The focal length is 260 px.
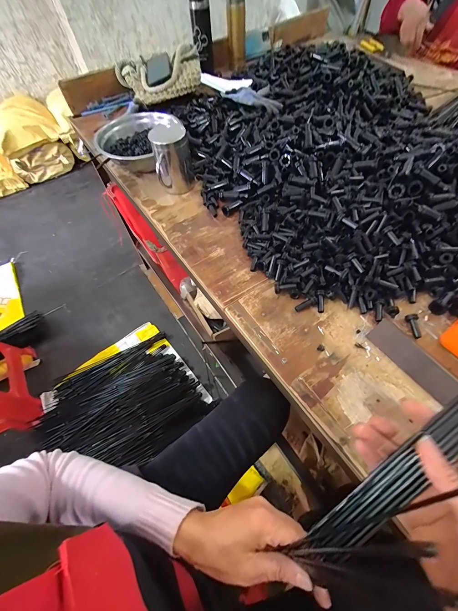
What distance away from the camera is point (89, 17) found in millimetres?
1849

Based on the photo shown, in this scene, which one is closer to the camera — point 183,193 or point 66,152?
point 183,193

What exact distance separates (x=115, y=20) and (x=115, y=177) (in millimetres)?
2157

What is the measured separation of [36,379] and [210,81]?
134.5 centimetres

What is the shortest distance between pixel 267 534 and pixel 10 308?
62.75 inches

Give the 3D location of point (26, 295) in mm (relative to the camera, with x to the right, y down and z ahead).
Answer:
(-1074, -54, 1377)

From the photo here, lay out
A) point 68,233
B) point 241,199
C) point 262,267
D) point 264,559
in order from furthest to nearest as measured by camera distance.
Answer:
point 68,233
point 241,199
point 262,267
point 264,559

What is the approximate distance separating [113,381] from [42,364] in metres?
0.386

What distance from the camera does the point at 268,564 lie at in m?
0.247

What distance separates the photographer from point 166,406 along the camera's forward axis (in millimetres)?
973

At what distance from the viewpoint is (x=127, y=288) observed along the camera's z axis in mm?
1360

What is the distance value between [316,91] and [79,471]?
1007mm

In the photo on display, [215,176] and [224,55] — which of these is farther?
[224,55]

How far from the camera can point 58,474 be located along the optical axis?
336 millimetres

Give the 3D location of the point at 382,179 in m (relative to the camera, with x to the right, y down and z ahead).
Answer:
(0.280, -0.231, 0.475)

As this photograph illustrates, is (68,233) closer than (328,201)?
No

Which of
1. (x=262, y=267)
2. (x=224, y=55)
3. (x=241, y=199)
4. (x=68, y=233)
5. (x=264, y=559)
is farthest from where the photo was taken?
(x=68, y=233)

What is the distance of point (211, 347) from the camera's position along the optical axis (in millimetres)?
1033

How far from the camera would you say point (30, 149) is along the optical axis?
1.652 m

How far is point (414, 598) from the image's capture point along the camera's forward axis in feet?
0.934

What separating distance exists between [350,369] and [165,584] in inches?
14.55

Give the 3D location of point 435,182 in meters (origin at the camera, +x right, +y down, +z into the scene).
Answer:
(0.373, -0.221, 0.468)

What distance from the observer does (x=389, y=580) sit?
0.298 metres
